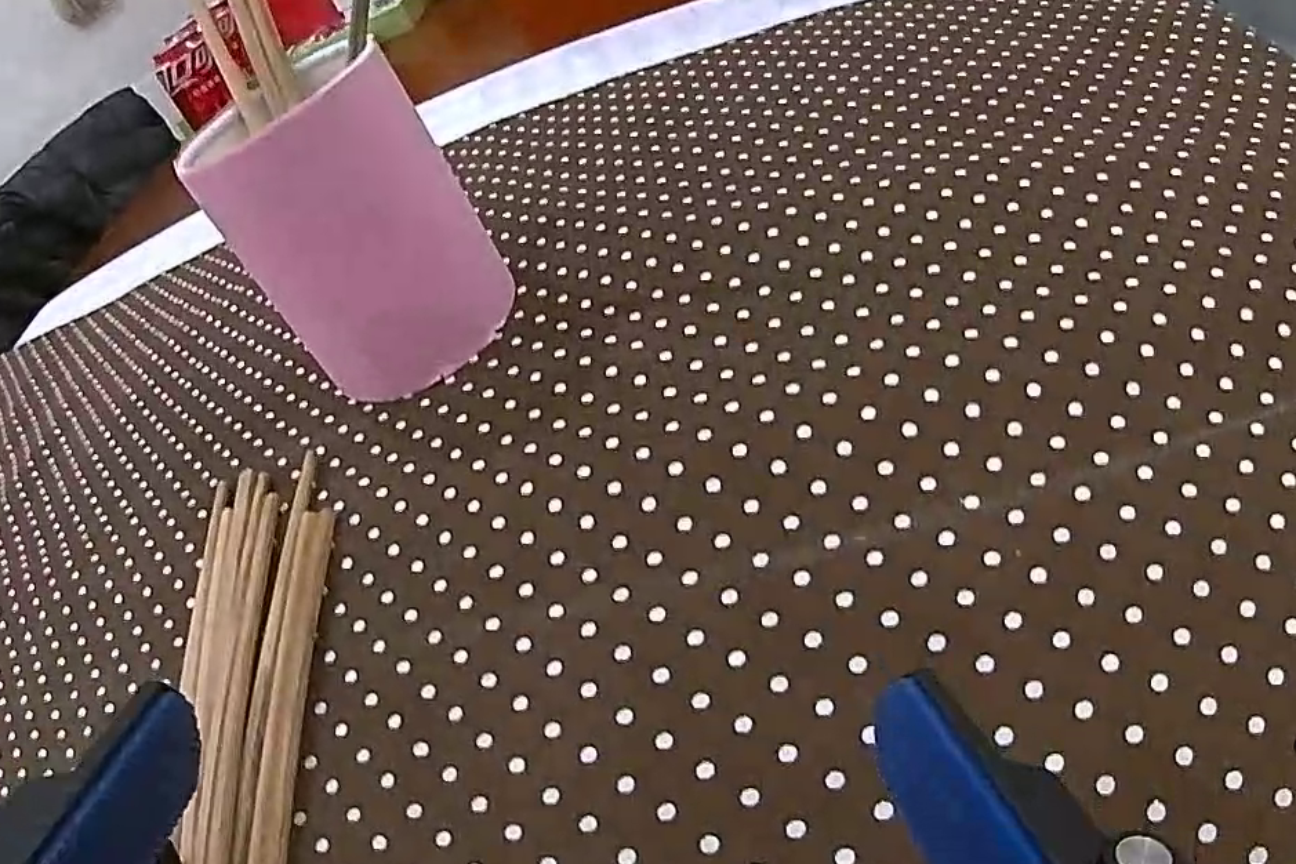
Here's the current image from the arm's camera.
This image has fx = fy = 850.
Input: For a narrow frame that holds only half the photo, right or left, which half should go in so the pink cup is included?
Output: Left
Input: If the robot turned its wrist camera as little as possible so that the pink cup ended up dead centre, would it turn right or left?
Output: Left
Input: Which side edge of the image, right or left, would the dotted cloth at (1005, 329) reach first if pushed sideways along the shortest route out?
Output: Right
